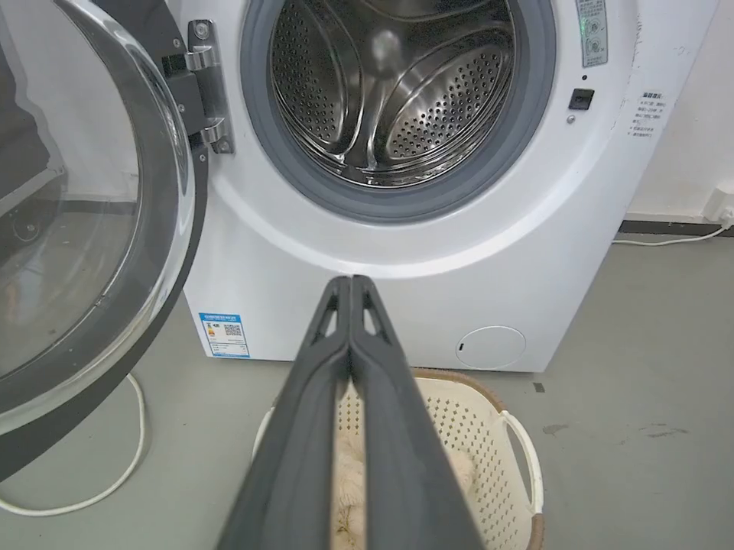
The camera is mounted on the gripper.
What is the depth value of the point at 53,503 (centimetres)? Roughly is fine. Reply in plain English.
The distance from the camera to the point at 53,503 is 51 cm.
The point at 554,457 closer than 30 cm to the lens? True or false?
false
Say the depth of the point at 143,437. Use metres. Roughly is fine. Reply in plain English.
The point at 143,437 lies at roughly 0.58 m from the camera.
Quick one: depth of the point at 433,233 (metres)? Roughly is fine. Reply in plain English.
The point at 433,233 lies at roughly 0.52 m from the camera.
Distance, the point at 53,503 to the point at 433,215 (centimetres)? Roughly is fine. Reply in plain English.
The point at 433,215 lies at a distance from the point at 53,503 of about 67 cm.
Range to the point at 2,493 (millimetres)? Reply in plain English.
Along the camera's viewing axis, the point at 2,493 is 513 mm out.
